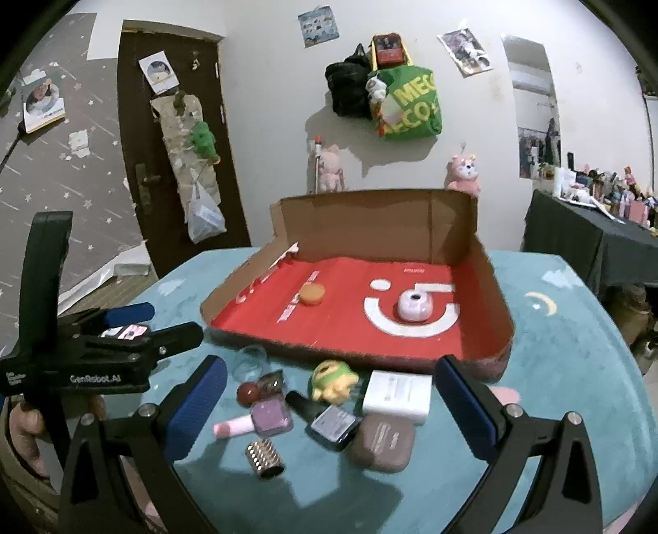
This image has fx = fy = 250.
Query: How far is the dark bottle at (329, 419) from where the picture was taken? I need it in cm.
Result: I'd estimate 19.3 cm.
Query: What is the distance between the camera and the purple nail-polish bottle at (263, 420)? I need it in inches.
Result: 7.8 in, roughly.
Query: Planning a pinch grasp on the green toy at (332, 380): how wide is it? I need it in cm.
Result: Maybe 4.4 cm.
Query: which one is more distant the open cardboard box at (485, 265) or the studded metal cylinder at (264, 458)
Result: Farther: the open cardboard box
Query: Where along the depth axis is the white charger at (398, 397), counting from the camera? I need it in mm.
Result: About 198 mm.
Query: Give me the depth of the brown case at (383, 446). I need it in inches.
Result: Roughly 6.5 in from the viewpoint.
